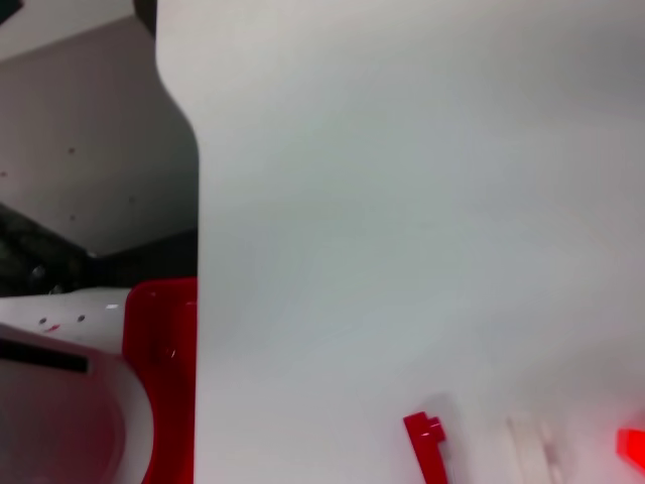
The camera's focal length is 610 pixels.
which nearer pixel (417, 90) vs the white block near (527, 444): white block near (527, 444)
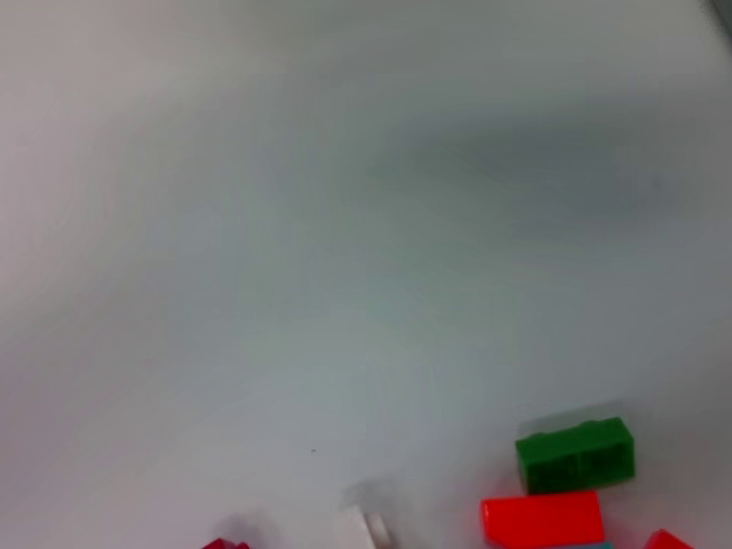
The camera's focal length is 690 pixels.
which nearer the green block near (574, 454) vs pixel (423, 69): green block near (574, 454)
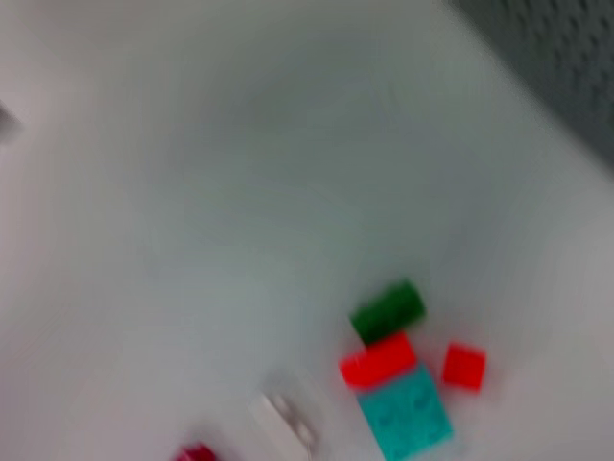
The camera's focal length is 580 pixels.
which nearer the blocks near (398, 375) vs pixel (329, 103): blocks near (398, 375)
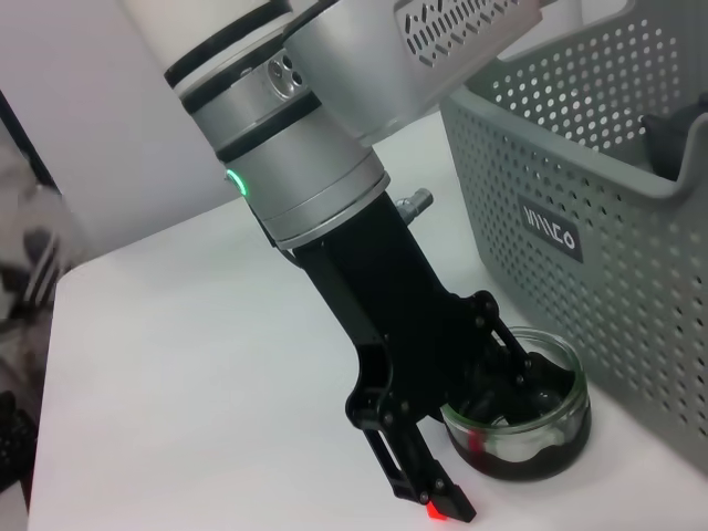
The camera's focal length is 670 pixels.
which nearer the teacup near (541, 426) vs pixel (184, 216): teacup near (541, 426)
